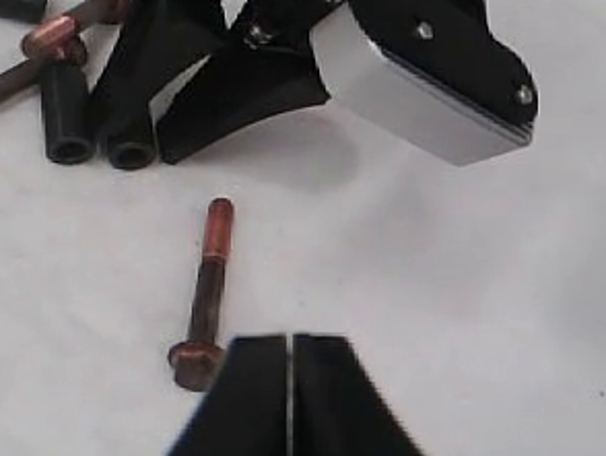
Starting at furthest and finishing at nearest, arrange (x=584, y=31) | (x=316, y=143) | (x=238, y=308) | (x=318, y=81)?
(x=584, y=31)
(x=316, y=143)
(x=238, y=308)
(x=318, y=81)

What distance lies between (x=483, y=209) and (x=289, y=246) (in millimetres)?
91

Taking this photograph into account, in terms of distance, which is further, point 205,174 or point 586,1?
point 586,1

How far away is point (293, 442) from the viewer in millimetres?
104

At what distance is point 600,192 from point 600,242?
2.6 centimetres

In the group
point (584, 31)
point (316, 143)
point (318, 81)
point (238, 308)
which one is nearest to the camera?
point (318, 81)

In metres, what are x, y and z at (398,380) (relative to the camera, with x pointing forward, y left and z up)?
(0.382, -0.035, -0.056)

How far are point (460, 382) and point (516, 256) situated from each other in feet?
0.217

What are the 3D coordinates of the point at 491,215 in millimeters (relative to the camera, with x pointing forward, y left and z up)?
(433, -80, 5)

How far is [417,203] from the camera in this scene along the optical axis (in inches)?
16.74

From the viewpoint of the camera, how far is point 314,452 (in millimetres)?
94

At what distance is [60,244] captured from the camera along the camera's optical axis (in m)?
0.369

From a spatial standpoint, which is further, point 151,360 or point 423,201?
point 423,201

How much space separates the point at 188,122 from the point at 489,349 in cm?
14.5

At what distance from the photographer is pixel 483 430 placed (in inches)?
15.04

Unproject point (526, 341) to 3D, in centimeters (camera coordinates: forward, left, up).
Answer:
(40.7, -8.7, -4.4)

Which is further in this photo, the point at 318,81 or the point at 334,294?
the point at 334,294

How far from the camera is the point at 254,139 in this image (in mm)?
418

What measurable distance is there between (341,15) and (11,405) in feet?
0.546

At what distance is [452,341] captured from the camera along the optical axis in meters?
0.397

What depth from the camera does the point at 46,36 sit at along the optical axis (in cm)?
38.5

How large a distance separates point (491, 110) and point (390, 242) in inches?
5.11

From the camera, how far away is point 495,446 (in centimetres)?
38.0
